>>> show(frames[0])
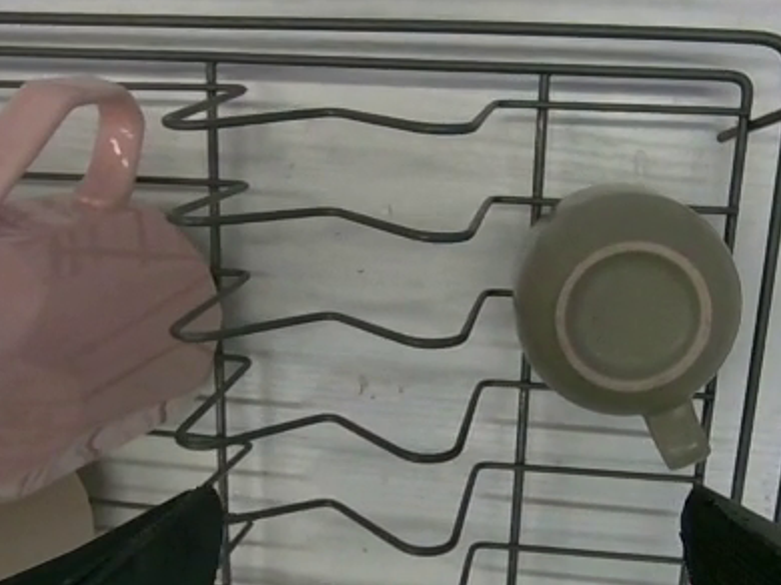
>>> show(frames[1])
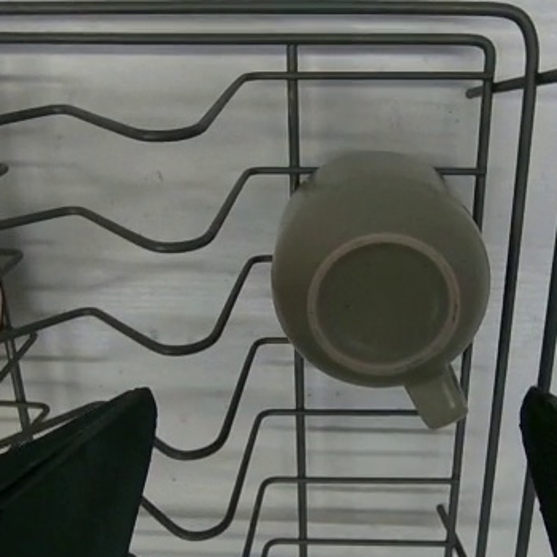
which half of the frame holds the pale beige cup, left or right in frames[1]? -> right
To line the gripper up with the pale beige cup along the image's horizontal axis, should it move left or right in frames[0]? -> right
